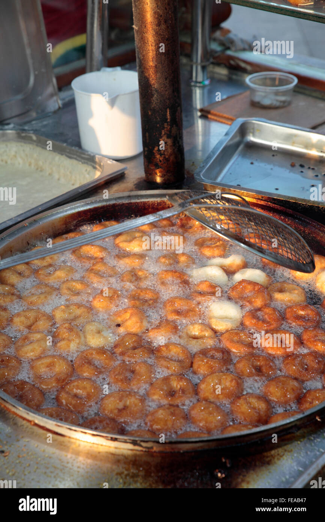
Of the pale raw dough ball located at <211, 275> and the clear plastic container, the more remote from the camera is the clear plastic container.
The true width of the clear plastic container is 10 centimetres.
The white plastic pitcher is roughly 12 centimetres across.
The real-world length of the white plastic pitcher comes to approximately 18 centimetres.
